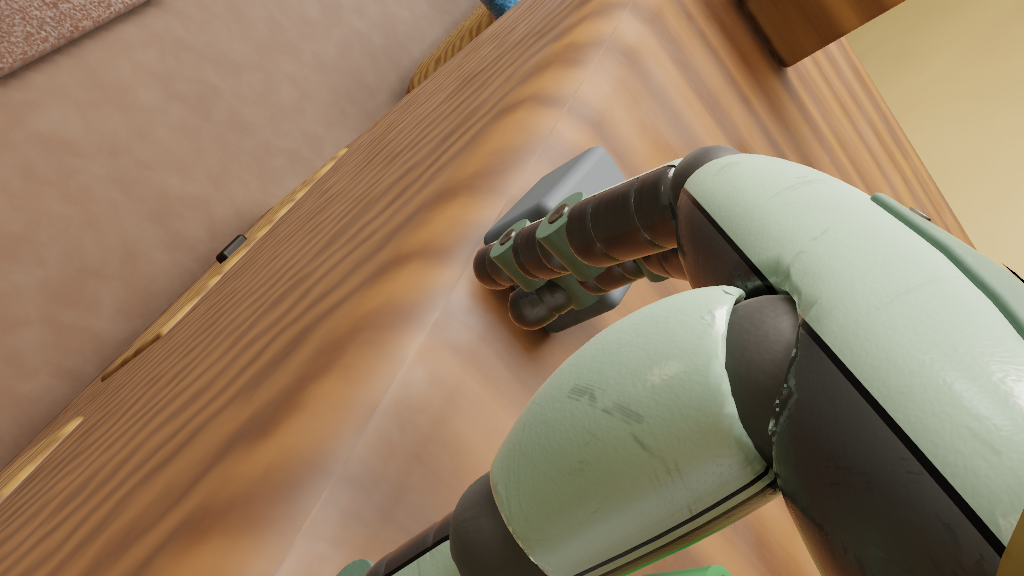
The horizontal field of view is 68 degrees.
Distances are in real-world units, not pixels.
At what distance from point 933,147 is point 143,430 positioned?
1.647m

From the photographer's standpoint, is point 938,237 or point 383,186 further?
point 383,186

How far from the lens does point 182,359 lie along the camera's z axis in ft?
1.413

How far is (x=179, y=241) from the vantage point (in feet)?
3.591

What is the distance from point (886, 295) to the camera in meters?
0.070

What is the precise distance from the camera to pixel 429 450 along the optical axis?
0.634ft

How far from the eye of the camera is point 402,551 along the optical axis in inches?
4.02

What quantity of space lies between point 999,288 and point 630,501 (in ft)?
0.131

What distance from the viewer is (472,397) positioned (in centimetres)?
21.0

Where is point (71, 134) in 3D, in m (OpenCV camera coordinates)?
(-0.605, -0.211, 1.038)

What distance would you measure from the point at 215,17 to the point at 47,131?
1.269ft

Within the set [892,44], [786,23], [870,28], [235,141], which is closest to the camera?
[786,23]

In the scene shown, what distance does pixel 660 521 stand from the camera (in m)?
0.080

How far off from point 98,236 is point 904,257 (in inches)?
43.86

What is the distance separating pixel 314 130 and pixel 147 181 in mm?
339

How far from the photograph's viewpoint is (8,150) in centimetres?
97.2

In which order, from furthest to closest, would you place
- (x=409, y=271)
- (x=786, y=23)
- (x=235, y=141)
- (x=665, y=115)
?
(x=235, y=141) > (x=786, y=23) > (x=665, y=115) > (x=409, y=271)

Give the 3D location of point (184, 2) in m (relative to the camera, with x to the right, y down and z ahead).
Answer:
(-0.542, -0.473, 1.251)

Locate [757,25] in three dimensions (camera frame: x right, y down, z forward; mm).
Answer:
(170, -181, 522)

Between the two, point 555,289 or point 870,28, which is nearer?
point 555,289

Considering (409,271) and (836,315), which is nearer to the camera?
(836,315)

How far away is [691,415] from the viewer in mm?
76

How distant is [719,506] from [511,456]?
0.080 feet
